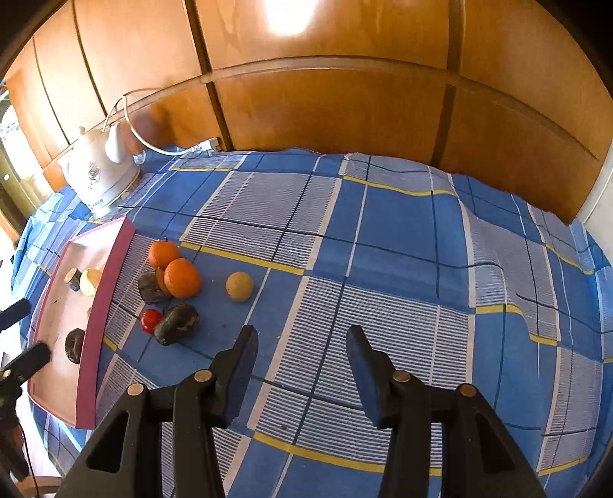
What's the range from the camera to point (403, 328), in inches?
Roughly 7.5 inches from the viewpoint.
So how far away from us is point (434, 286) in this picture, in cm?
20.8 centimeters from the camera.
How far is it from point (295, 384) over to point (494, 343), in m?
About 0.187 meters.
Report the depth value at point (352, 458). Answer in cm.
About 13.4 centimeters.
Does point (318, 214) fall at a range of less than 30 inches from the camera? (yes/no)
yes
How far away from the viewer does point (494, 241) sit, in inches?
That's 9.0 inches.
